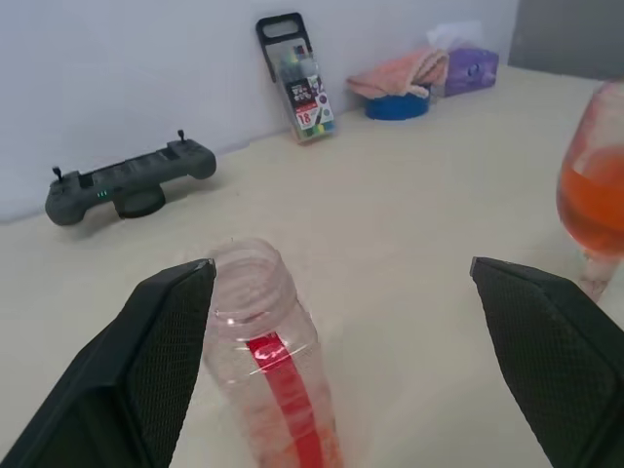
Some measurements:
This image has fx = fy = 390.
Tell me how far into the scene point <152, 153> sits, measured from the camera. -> Maybe 55.3 centimetres.
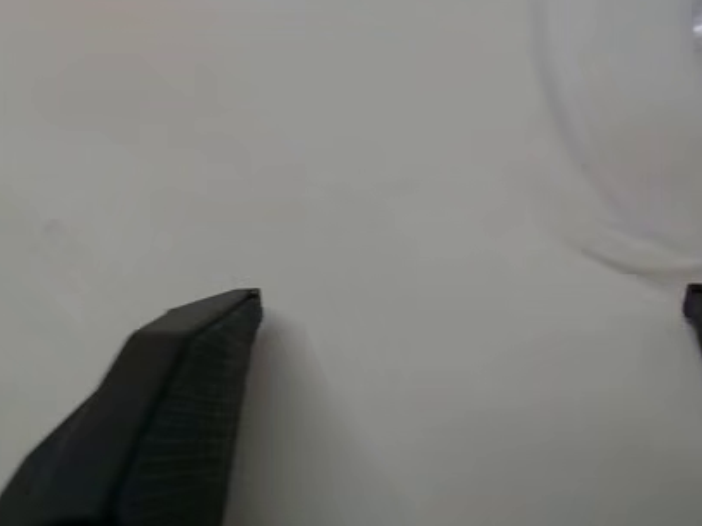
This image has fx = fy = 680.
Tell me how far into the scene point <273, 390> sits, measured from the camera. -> Maybe 10.3 centimetres.
